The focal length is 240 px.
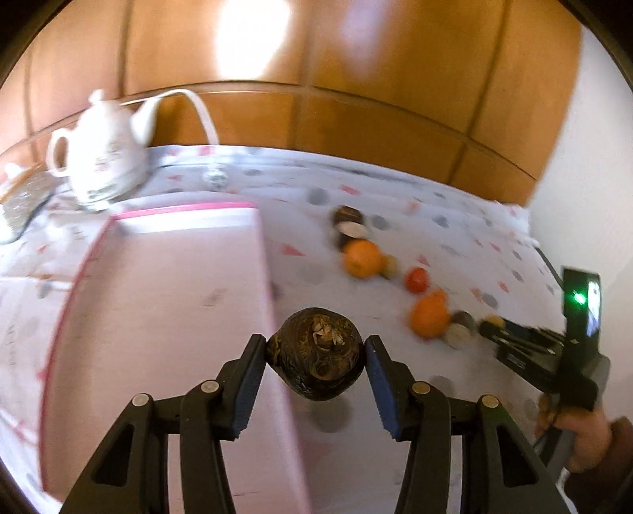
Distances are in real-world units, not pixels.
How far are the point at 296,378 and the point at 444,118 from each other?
57.2cm

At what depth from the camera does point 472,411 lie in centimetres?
6.2

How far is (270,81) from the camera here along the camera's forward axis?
0.331 metres

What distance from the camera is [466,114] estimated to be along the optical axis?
0.379m

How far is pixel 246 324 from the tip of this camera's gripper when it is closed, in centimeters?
8.0

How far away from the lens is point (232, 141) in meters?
0.409

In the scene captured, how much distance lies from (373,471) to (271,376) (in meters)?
0.103

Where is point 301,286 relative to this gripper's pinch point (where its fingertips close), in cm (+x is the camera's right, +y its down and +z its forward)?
(-1.2, -2.4, 10.3)

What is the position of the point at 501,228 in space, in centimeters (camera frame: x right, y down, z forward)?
(42.4, -10.6, 42.2)

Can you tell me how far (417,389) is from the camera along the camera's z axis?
0.072m

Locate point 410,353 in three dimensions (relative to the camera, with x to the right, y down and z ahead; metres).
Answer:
(0.088, 0.072, 0.202)

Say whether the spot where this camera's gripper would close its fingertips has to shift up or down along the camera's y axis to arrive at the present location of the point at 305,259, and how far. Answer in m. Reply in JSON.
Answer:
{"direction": "up", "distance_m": 0.052}

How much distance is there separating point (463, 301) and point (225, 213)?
313mm

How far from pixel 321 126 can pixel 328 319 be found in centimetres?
43.2

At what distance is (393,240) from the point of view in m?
0.330

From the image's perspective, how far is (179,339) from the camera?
0.546ft

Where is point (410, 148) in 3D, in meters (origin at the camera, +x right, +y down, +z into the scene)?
(0.213, -0.281, 0.452)

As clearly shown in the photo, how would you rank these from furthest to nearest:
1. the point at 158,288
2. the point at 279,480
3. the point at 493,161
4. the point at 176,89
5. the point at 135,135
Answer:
the point at 493,161 → the point at 176,89 → the point at 135,135 → the point at 158,288 → the point at 279,480

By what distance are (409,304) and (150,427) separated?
0.249m

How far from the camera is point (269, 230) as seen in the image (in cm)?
28.1

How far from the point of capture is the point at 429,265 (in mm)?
308

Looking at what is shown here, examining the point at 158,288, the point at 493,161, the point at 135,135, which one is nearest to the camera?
the point at 158,288

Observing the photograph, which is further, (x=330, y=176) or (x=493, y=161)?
(x=493, y=161)

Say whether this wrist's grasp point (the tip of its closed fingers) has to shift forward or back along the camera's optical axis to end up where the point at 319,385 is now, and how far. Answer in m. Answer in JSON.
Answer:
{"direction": "back", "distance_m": 0.031}

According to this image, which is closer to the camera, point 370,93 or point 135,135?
point 135,135

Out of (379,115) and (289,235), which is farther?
(379,115)

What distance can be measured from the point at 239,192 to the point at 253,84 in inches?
9.31
